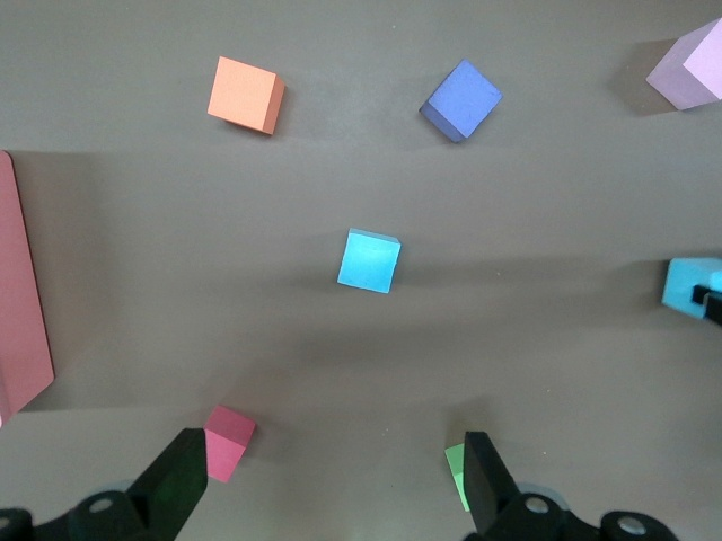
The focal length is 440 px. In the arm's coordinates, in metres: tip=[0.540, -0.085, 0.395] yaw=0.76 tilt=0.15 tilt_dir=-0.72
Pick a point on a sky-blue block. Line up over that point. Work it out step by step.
Sky-blue block: pixel (372, 253)
Spot straight below the gripper: (350, 258)
Gap right in the picture ≈ 0.025 m
Gap up in the picture ≈ 0.005 m
Picture right, in the arm's axes = (cos(yaw), sin(yaw)) = (cos(0.76), sin(0.76)) = (0.725, 0.689)
Picture up, in the arm's axes = (-sin(yaw), cos(yaw)) = (-0.689, 0.725)
Move = gap right × picture right + gap up × picture up = 0.025 × (0.725, 0.689) + 0.005 × (-0.689, 0.725) = (0.015, 0.021) m
Target = tip + move = (0.540, -0.085) + (0.015, 0.021) = (0.555, -0.064) m
Length of the move = √(0.015² + 0.021²) = 0.026 m
Lined up already (within 0.02 m)? 0.026 ≥ 0.02, so no
